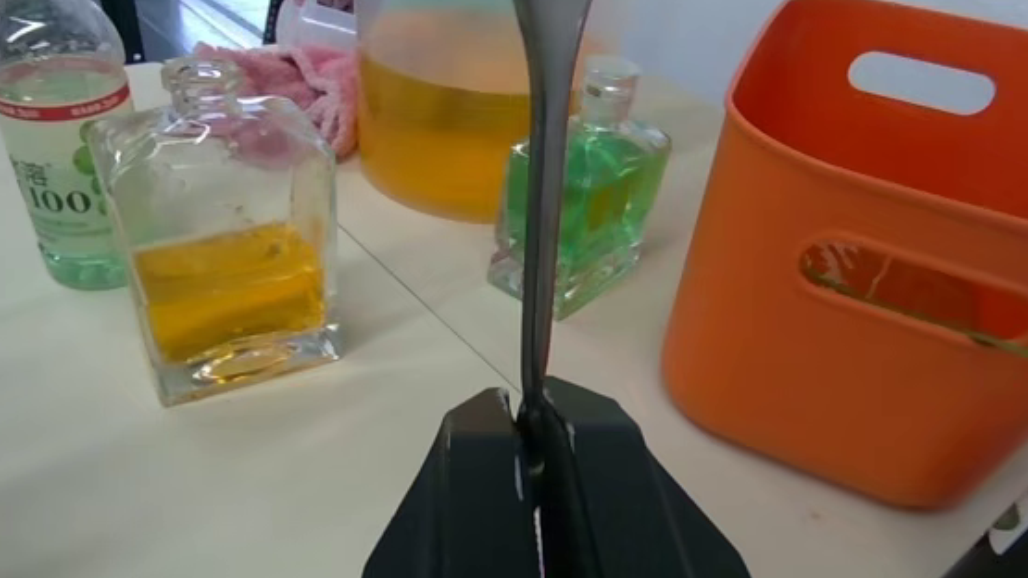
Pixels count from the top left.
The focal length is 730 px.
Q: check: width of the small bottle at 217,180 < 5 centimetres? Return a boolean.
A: False
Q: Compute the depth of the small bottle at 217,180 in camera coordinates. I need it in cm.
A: Around 29.6 centimetres.
